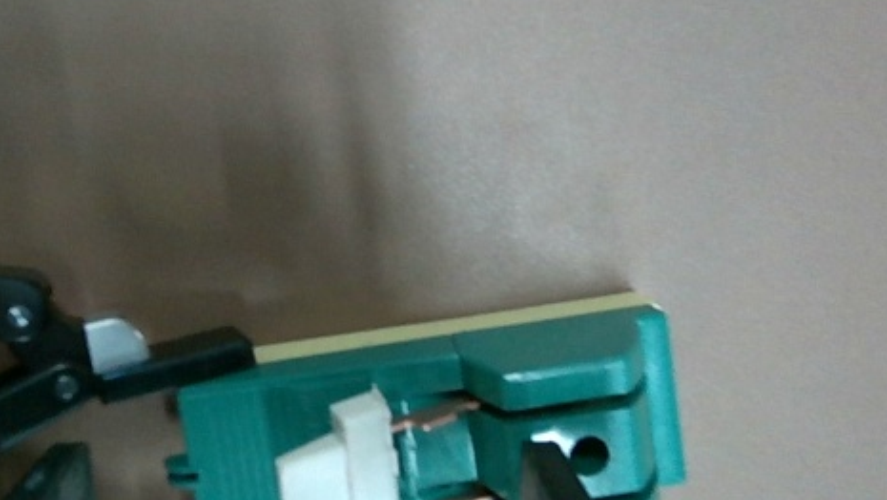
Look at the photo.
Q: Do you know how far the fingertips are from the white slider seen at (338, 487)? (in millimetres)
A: approximately 11 millimetres
